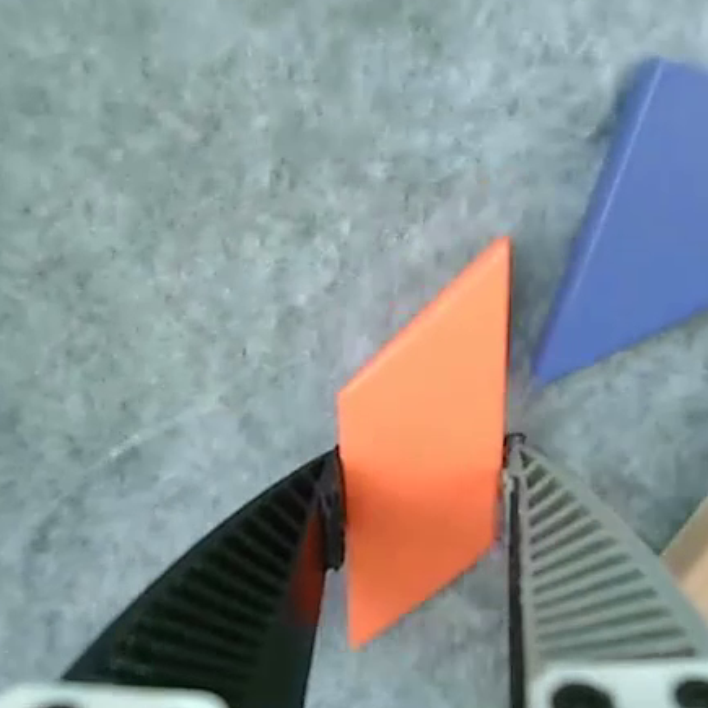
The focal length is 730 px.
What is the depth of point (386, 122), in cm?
9.5
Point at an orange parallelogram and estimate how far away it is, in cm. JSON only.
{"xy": [422, 410], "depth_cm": 10.7}
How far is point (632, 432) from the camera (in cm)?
11.0
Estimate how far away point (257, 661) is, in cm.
8.6
